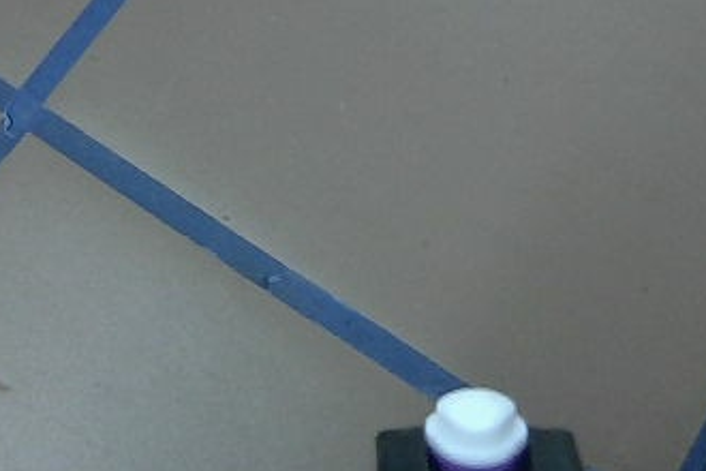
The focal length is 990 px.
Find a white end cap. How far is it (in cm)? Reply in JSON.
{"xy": [473, 431], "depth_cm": 14.3}
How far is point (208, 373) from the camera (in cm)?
30.6
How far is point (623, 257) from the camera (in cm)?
31.5
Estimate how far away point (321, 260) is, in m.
0.317
